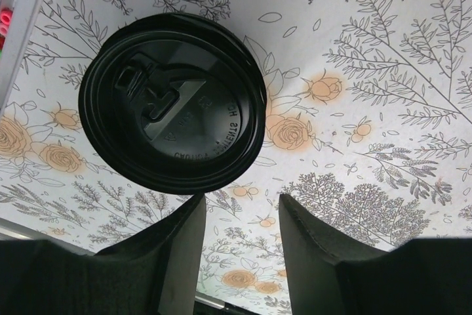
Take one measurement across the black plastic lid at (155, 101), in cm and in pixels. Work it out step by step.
Real span ≈ 8.5 cm
Endpoints: (79, 97), (264, 109)
Span in pixels = √((264 - 79)² + (109 - 97)²) = 185 px
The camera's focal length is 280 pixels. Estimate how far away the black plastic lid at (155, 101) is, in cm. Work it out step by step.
Distance = focal length × real span / span in pixels = 280 × 8.5 / 185 = 12.9 cm
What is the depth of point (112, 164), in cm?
15.0
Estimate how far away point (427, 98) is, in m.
0.183
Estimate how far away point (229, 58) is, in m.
0.122
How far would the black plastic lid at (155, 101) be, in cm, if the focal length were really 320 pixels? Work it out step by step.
Distance = focal length × real span / span in pixels = 320 × 8.5 / 185 = 14.7 cm
